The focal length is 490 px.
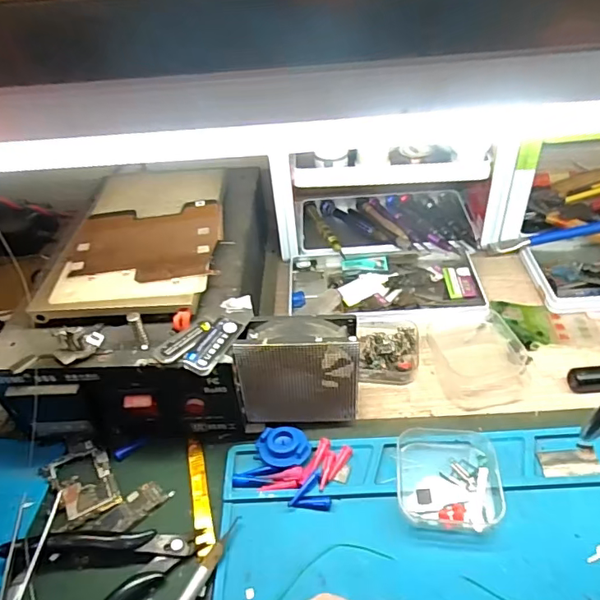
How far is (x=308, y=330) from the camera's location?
0.313m

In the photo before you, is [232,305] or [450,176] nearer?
[232,305]

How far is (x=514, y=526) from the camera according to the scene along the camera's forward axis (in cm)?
29.6

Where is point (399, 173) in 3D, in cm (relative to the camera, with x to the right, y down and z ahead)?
(9.5, -12.2, 47.2)

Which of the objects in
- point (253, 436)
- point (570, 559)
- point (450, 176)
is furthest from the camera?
point (450, 176)

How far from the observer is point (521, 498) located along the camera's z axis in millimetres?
309

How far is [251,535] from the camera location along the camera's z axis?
0.306 m

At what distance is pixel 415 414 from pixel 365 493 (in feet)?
0.250

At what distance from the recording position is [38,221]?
486 millimetres

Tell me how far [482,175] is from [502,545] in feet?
1.014

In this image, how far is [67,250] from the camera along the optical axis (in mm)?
364

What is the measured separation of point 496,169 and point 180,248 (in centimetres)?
29.1

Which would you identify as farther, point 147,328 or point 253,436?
point 253,436

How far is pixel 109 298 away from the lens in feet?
1.072

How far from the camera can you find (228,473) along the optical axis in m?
0.336

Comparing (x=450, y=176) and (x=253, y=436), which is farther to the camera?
(x=450, y=176)

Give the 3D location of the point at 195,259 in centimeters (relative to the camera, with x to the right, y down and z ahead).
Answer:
(-7.4, -2.9, 34.9)

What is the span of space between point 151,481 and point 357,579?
0.150m

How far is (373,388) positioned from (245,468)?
118 mm

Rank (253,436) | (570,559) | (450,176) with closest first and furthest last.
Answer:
1. (570,559)
2. (253,436)
3. (450,176)

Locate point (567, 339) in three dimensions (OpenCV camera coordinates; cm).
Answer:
(22.1, 3.3, 40.8)

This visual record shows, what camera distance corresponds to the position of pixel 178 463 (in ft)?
1.144

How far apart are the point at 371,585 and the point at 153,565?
0.424ft
